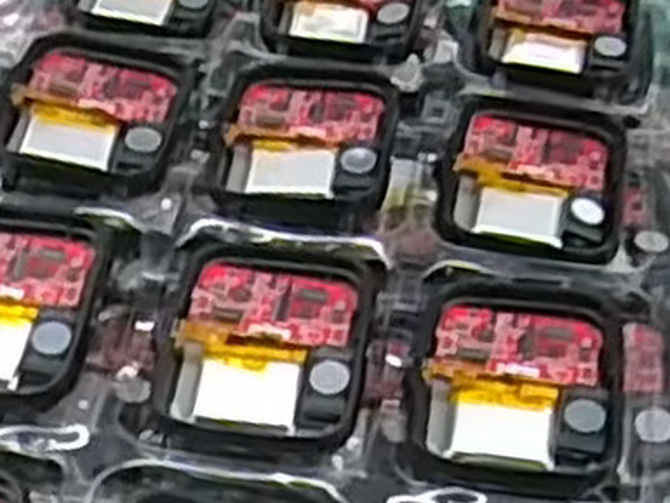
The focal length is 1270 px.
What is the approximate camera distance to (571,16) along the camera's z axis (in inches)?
12.17

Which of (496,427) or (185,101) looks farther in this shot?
(185,101)

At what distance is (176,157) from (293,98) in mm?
30

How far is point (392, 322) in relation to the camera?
0.239 meters

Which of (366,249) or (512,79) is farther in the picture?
(512,79)

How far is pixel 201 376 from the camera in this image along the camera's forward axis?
231 mm

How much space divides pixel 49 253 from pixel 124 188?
2.3 centimetres

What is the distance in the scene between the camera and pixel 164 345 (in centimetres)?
23.5

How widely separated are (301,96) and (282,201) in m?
0.031

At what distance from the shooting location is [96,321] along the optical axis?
239 millimetres

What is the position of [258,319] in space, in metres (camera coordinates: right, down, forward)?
(-0.014, 0.013, 0.238)

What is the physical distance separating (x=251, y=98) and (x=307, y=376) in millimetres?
77

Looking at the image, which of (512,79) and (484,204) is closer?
(484,204)

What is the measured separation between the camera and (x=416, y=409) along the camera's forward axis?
22.8 cm

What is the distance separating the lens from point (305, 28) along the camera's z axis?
0.304m

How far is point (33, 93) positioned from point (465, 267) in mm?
102

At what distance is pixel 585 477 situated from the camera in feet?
0.708

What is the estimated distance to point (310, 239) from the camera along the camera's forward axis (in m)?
0.251

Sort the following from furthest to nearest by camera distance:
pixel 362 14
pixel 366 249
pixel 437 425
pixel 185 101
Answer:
pixel 362 14 > pixel 185 101 > pixel 366 249 > pixel 437 425

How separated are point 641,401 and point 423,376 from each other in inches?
1.68

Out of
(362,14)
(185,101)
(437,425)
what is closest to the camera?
(437,425)

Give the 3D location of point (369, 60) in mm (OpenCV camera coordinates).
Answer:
(8, -44, 294)

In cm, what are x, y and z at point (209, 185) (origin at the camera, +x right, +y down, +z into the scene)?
(-2.6, -1.4, 26.3)
